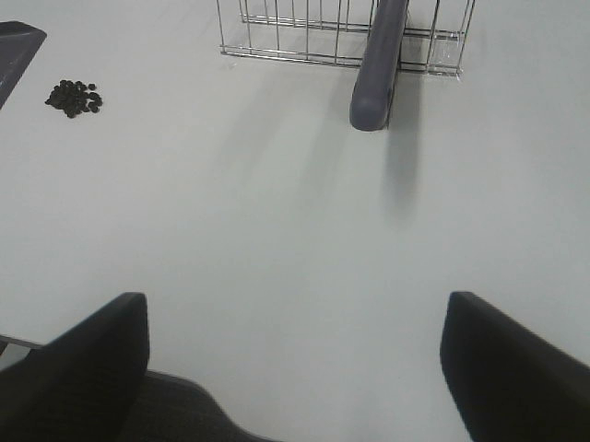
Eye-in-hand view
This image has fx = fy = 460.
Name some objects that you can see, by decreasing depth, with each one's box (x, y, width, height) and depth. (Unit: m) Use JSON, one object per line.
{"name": "metal wire rack", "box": [217, 0, 259, 76], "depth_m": 0.619}
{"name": "dark gray dustpan", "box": [0, 21, 46, 88], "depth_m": 0.609}
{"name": "dark gray handle", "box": [349, 0, 59, 131], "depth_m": 0.322}

